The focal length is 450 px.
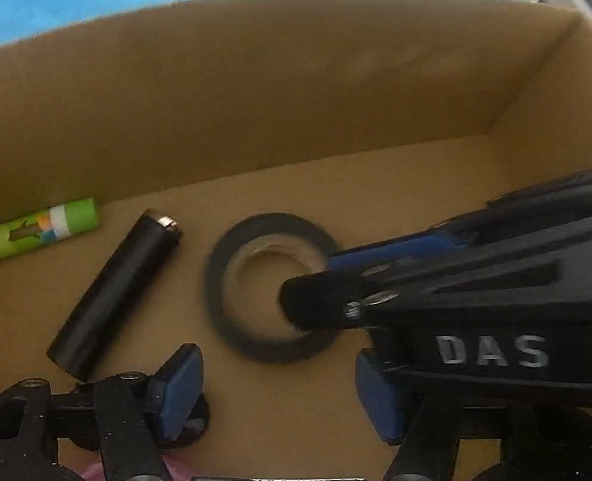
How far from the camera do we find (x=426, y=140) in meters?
0.24

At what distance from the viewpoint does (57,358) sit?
15.5 cm

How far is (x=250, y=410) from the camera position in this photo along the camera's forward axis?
178 mm

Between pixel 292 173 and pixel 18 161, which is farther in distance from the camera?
pixel 292 173

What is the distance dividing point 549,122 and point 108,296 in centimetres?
22.4

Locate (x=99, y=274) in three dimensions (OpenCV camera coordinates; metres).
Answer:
(-0.080, 0.014, 0.171)

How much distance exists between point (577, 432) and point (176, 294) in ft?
0.52

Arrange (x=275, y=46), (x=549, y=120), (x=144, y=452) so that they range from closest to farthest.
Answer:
(x=144, y=452) → (x=275, y=46) → (x=549, y=120)

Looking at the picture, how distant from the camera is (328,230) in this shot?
21.1 cm

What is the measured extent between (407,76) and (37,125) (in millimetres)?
144

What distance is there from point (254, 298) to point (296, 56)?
3.99 inches

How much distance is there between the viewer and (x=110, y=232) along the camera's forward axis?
0.19 m

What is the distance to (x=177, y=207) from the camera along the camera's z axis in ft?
0.66

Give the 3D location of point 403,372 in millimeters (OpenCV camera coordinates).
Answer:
(21, 25, 82)

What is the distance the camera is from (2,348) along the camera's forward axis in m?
0.17

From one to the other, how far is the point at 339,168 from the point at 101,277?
124 millimetres

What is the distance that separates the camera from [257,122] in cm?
17.7

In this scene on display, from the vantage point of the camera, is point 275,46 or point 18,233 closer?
point 275,46

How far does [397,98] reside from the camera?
18.9 cm

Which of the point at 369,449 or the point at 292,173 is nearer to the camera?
the point at 369,449

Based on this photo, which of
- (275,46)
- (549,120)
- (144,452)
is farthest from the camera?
(549,120)

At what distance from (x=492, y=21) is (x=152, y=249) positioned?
165mm

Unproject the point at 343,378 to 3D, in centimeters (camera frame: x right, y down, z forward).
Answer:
(2.1, 5.9, 18.8)
